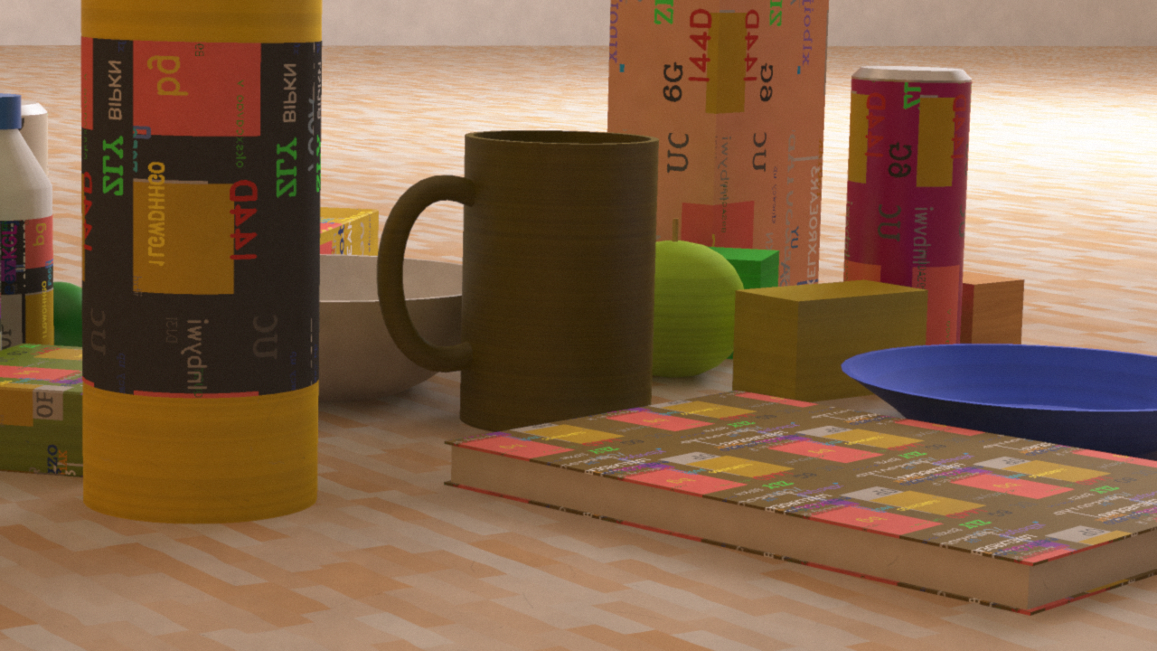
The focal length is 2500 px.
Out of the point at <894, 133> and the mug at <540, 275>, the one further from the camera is the point at <894, 133>.
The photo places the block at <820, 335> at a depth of 103 centimeters.
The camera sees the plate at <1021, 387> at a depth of 102 centimeters.
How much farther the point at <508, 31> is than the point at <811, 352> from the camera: 426 centimeters.
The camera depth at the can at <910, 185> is 109 centimeters.
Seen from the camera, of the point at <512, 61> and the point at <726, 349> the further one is the point at <512, 61>.
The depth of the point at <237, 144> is 77 centimeters.
